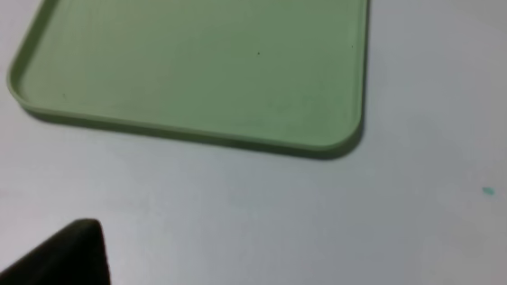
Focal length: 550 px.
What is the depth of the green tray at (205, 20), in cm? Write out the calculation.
Physical size: about 26.5 cm
Opposite edges: (39, 9), (366, 26)
Size in the image = sqrt((366 - 39)^2 + (26 - 9)^2) = 327 px
Depth = focal length * physical size / size in the image = 550 * 26.5 / 327 = 44.6 cm
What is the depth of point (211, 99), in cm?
41.0
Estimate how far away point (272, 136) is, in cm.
39.6
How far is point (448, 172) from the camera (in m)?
0.394
